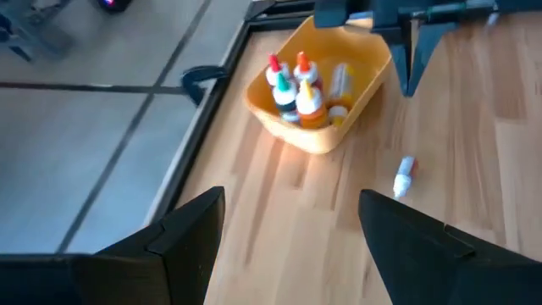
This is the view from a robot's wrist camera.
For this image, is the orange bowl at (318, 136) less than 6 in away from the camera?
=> No
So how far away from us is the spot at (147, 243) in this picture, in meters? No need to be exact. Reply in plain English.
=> Measured from the camera, the spot at (147, 243) is 0.06 m away.
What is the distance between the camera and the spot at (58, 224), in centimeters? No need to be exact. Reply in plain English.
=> The spot at (58, 224) lies at roughly 163 cm from the camera.
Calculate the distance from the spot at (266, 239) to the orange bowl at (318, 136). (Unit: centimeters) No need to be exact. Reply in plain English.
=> The estimated distance from the orange bowl at (318, 136) to the spot at (266, 239) is 14 cm.
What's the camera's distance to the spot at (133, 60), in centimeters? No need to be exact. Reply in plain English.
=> The distance between the lens and the spot at (133, 60) is 236 cm.
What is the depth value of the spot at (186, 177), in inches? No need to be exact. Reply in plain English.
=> The distance from the camera to the spot at (186, 177) is 17 in.
